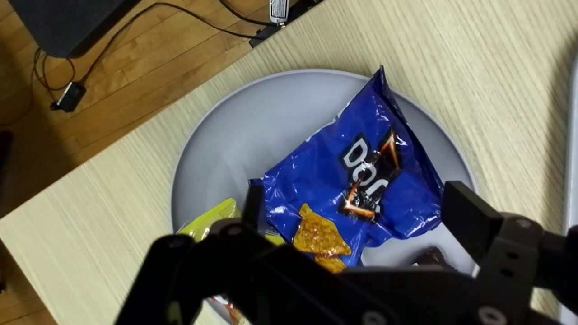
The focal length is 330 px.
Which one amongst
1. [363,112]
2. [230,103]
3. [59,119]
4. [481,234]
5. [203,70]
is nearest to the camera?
[481,234]

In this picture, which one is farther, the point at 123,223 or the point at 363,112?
the point at 123,223

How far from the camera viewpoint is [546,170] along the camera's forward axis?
9.94 inches

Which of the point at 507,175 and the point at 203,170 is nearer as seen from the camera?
the point at 507,175

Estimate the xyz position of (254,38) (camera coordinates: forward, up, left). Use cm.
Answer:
(103.1, 38.8, 11.6)

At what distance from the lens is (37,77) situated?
1.27 m

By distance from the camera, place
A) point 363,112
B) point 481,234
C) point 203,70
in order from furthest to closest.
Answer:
1. point 203,70
2. point 363,112
3. point 481,234

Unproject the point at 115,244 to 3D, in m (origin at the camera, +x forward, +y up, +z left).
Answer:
(0.359, -0.089, 0.191)

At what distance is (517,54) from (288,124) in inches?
7.03

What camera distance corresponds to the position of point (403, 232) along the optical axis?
0.719ft

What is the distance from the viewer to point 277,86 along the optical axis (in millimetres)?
275

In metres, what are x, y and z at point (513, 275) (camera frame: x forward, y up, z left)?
(0.086, -0.030, -0.058)

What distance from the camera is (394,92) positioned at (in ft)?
0.84

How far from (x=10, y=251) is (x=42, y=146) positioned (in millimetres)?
1155

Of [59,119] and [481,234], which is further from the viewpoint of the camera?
[59,119]

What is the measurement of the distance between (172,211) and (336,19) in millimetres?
227

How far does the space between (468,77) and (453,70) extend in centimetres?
1.2

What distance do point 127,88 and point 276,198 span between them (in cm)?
113.8

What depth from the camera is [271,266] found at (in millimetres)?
91

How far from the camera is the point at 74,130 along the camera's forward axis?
1279 millimetres

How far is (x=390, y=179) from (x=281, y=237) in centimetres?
9.2

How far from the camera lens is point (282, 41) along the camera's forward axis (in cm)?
27.4

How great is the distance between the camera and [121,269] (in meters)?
0.36
